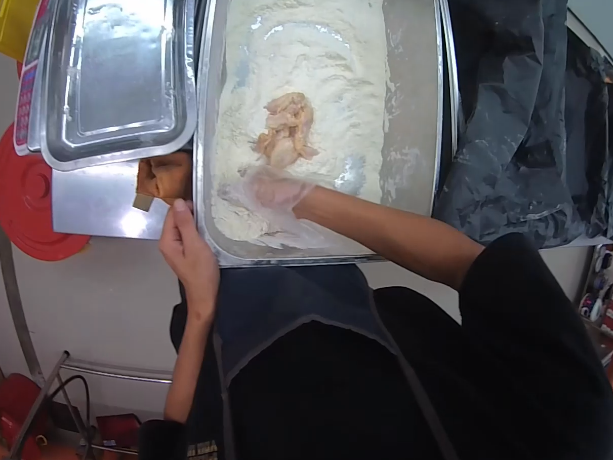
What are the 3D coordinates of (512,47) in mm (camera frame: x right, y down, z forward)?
(318, -275, 338)

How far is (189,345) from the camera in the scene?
33.3cm

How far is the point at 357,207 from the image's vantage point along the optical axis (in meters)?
0.371

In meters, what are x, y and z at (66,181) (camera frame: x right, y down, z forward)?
(-0.397, -0.078, 0.400)

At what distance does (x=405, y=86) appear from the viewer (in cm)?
44.5

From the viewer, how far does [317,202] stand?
14.92 inches

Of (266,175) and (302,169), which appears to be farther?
(302,169)

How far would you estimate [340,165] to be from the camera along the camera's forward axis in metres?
0.517

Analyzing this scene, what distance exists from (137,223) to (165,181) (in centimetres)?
17.0

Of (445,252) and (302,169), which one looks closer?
(445,252)

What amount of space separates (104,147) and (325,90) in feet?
1.153

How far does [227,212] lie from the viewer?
1.363ft

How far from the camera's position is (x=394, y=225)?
358 mm

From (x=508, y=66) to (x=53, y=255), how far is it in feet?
4.300

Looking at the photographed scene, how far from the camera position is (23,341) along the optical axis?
113.9 cm

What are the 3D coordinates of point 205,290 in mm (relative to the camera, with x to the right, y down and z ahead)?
(-110, 67, 325)

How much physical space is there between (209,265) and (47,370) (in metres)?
1.807

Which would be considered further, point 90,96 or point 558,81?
point 558,81

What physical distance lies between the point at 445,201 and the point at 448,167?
52mm

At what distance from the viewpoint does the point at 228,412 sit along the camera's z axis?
20.6 centimetres

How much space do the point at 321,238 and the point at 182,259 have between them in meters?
0.181
